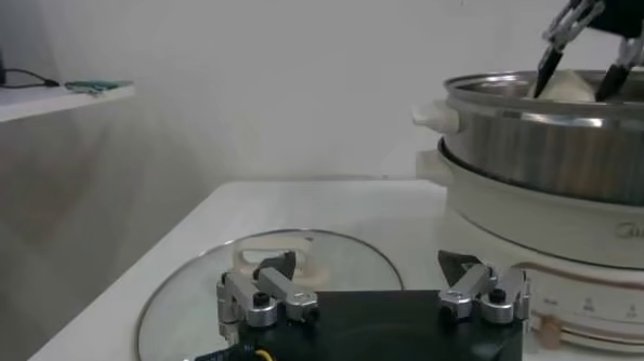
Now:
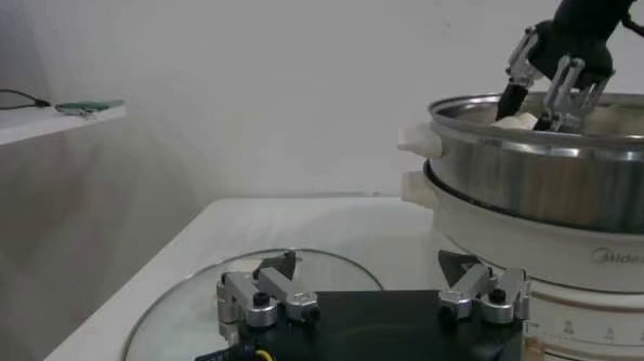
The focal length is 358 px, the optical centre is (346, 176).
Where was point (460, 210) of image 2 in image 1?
[476, 186]
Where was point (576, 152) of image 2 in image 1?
[600, 122]
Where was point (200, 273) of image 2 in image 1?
[212, 252]
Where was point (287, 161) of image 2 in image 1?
[296, 144]
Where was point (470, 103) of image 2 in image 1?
[486, 81]
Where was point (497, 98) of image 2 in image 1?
[515, 76]
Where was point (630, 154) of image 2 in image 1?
out of view
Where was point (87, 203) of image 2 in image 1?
[97, 186]
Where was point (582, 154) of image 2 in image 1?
[607, 123]
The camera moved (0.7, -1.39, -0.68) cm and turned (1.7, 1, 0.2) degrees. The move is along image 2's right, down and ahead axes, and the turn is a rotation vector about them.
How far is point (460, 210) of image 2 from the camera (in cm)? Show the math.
Match in image 1: (476, 186)
Lens distortion: small
With the camera's turn undone = (476, 186) rotated by (-1.7, -1, -0.2) degrees = (469, 196)
Parallax in y = 196 - 210 = -14 px
Pixels from centre = 196 - 176 = 20 px
Depth = (focal length * move down - pixels from centre * move ahead) / parallax = (358 * (-1.39) - 20 * (-0.68)) / (-14) = (-497.62 - (-13.6)) / (-14) = -484.02 / (-14) = 34.6 cm
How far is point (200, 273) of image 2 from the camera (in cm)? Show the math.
Match in image 1: (212, 252)
Lens distortion: small
With the camera's turn undone = (212, 252) rotated by (-1.7, -1, -0.2) degrees = (204, 264)
Parallax in y = 264 - 273 = -9 px, too small to triangulate
Depth by eye ~ 48.9 cm
